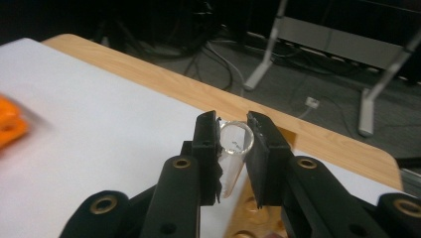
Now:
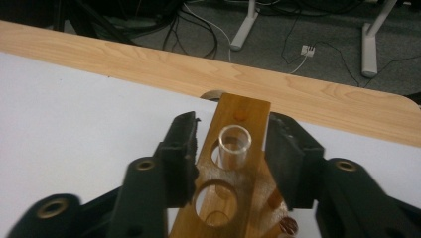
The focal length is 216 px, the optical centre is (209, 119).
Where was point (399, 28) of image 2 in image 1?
[394, 98]
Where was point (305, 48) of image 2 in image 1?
[310, 99]
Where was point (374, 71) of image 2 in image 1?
[370, 132]
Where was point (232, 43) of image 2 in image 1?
[246, 83]
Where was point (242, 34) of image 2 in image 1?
[256, 77]
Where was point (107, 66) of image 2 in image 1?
[163, 88]
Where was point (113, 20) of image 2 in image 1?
[144, 44]
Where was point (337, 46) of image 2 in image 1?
[338, 103]
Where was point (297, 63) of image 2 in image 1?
[301, 112]
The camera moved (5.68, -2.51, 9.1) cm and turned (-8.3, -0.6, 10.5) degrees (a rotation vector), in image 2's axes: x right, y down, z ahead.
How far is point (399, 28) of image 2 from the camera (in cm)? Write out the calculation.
In image 1: (394, 98)
Lens distortion: small
Without the rotation = (394, 98) rotated by (8.3, 0.6, -10.5) degrees = (395, 30)
Disparity in x = 395 - 399 = -4 px, too small to triangulate
Depth ≈ 141.6 cm
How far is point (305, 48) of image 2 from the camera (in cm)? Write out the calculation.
In image 1: (310, 99)
Lens distortion: small
Without the rotation = (310, 99) rotated by (8.3, 0.6, -10.5) degrees = (307, 48)
Disparity in x = 307 - 305 = 2 px, too small to triangulate
Depth ≈ 133.5 cm
